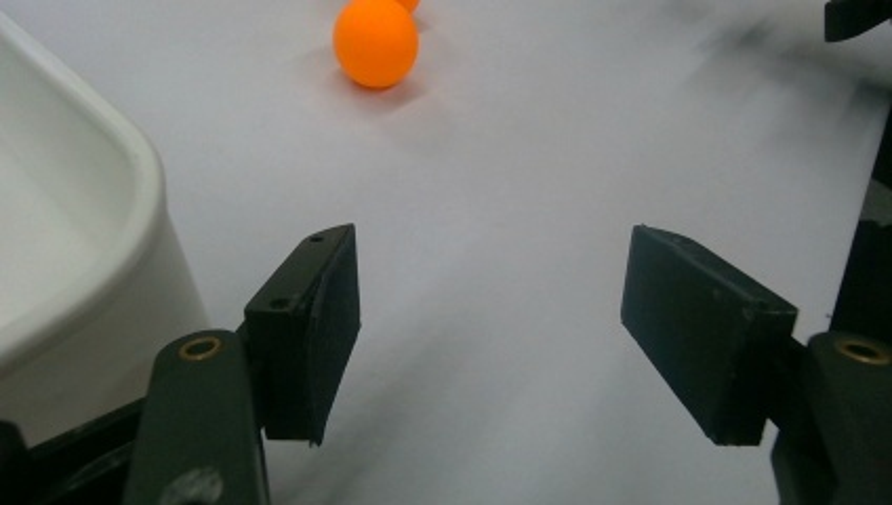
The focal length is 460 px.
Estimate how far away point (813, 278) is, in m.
0.204
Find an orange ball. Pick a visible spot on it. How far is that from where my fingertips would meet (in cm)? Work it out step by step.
Where the fingertips would meet: at (485, 282), depth ≈ 11.4 cm
Orange ball: at (375, 34), depth ≈ 20.1 cm
Ahead = object depth - fingertip depth = 20.1 - 11.4 = 8.7 cm
Right of the fingertips ≈ -4.1 cm
Down from the fingertips ≈ -10.4 cm
Straight-line distance = sqrt(ahead^2 + right^2 + down^2) = sqrt(8.7^2 + (-4.1)^2 + (-10.4)^2) = 14.2 cm
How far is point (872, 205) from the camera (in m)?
0.243
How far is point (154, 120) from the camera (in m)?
0.193
